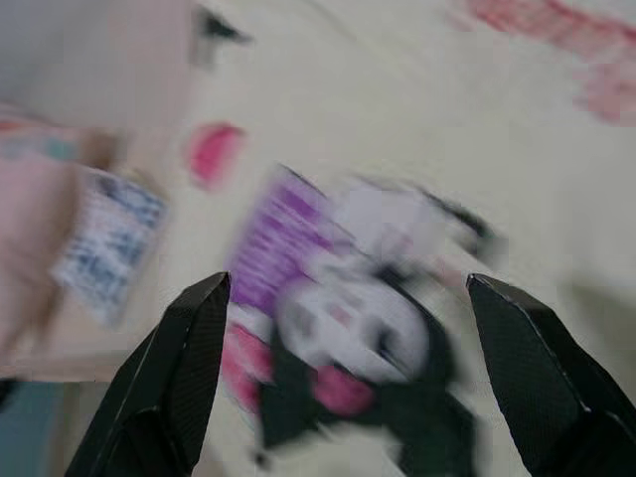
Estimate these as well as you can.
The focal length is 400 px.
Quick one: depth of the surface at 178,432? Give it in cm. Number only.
7.2

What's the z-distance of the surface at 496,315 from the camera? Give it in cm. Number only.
9.5

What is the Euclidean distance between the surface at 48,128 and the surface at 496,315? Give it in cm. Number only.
103.5

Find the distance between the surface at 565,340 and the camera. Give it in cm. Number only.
7.6

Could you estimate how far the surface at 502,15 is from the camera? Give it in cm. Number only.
22.6

